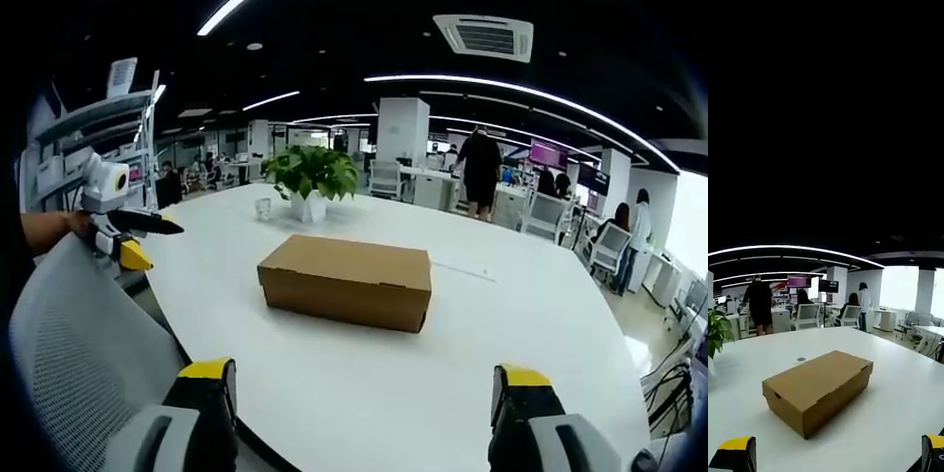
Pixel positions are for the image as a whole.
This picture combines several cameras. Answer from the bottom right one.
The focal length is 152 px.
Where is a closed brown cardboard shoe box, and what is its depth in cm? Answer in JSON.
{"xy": [817, 388], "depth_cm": 33.3}
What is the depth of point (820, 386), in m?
0.339
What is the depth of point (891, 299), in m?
5.139
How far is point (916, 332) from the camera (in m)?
4.162
